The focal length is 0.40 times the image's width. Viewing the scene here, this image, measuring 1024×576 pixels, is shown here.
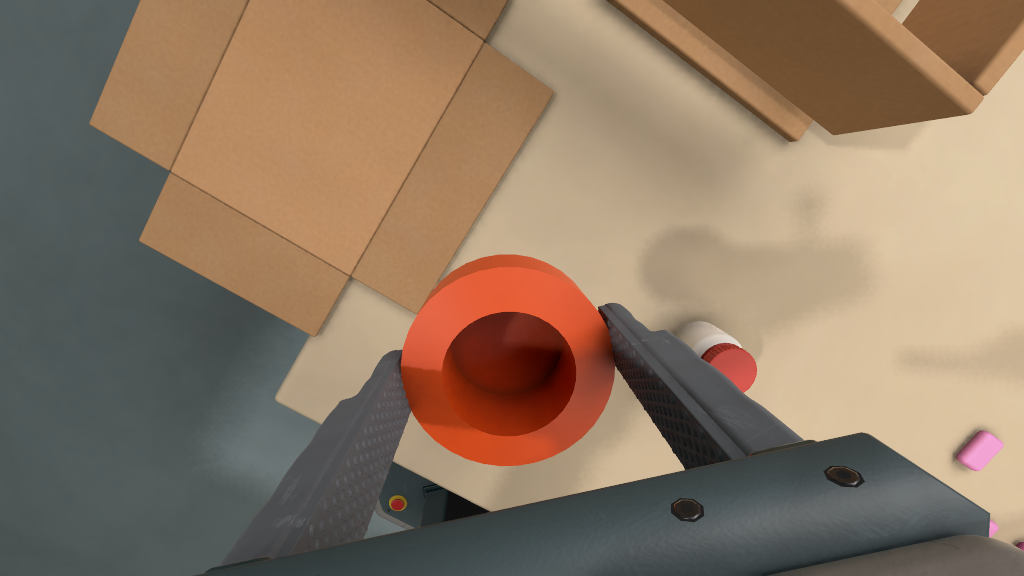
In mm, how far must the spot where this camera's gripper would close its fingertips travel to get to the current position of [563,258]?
323

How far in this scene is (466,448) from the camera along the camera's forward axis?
0.636 feet

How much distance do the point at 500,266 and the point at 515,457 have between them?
8.9 centimetres

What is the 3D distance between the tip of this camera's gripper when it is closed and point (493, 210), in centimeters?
31.8

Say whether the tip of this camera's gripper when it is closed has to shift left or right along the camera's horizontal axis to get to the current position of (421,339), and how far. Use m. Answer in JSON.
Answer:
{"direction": "left", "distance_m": 0.036}

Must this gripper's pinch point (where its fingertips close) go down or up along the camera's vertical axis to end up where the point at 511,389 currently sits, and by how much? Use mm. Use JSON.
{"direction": "down", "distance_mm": 24}

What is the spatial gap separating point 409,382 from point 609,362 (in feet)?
0.288

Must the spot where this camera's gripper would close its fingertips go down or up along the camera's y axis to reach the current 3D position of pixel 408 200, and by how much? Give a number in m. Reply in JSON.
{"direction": "up", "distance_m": 0.129}

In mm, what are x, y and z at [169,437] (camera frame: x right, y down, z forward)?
(-1081, 472, 1349)

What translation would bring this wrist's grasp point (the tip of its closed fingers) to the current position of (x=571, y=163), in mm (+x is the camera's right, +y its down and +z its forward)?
(71, -173, 285)

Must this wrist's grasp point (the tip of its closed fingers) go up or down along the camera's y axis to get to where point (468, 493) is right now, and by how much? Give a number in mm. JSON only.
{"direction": "down", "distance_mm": 251}

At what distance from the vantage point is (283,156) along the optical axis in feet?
1.538

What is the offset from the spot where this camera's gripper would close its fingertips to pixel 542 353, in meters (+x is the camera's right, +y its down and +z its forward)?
(0.019, 0.004, 0.016)

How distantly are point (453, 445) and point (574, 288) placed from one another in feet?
0.294

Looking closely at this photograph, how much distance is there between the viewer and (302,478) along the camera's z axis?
0.114 metres

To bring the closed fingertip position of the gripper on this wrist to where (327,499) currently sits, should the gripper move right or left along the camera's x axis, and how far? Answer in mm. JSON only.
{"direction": "left", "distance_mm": 43}

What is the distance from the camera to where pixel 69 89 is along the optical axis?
3.656 ft

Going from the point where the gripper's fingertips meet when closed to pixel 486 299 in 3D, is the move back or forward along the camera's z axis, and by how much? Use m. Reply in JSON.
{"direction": "back", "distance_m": 0.029}

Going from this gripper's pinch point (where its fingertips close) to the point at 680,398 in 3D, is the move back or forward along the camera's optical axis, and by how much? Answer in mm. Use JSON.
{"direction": "back", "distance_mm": 92}

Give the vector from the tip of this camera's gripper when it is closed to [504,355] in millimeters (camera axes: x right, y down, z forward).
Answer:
(-1, 5, 16)
